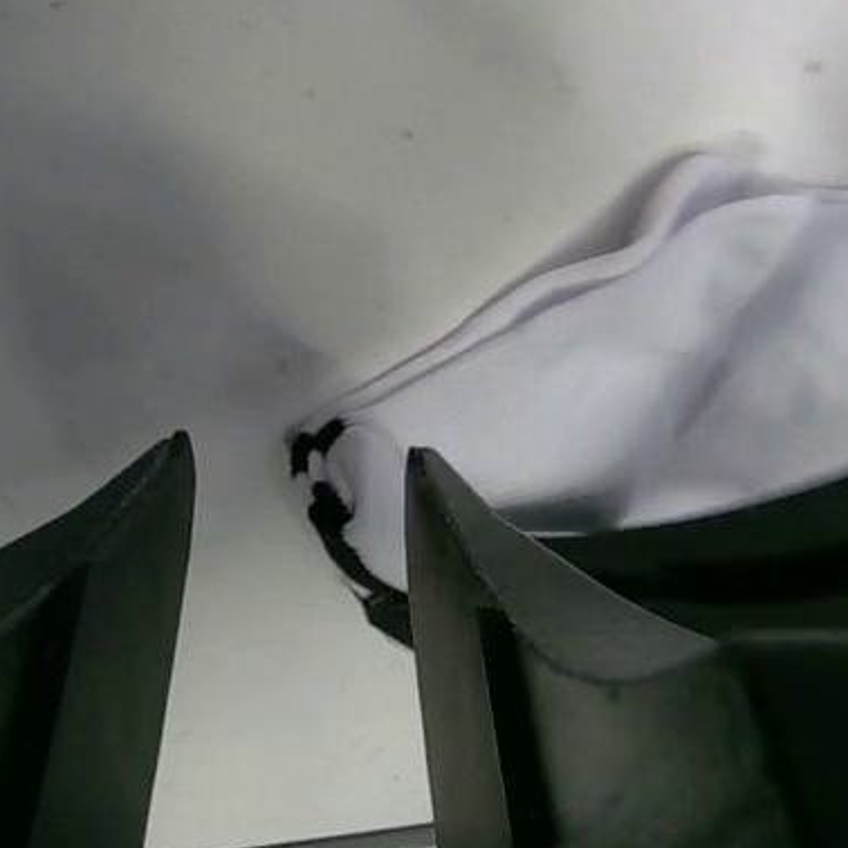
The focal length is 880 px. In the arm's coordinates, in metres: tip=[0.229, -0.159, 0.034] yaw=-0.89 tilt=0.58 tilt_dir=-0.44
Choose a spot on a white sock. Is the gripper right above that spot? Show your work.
White sock: pixel (748, 335)
Where the gripper would land: (228, 373)
Error right in the picture ≈ 0.160 m
Error up in the picture ≈ -0.044 m (as if seen from straight overhead; perspective puts the point's pixel above the landing spot)
Picture right, in the arm's axes = (cos(yaw), sin(yaw)) = (cos(-0.89), sin(-0.89)) = (0.629, -0.777)
Picture up, in the arm's axes = (-sin(yaw), cos(yaw)) = (0.777, 0.629)
Move = error right * picture right + error up * picture up = 0.160 * (0.629, -0.777) + (-0.044) * (0.777, 0.629) = (0.066, -0.152) m
Goal = tip + move = (0.229, -0.159) + (0.066, -0.152) = (0.295, -0.311) m
Distance to move = sqrt(0.066^2 + (-0.152)^2) = 0.166 m
Lined up (within 0.02 m)? 0.166 >= 0.02, so no
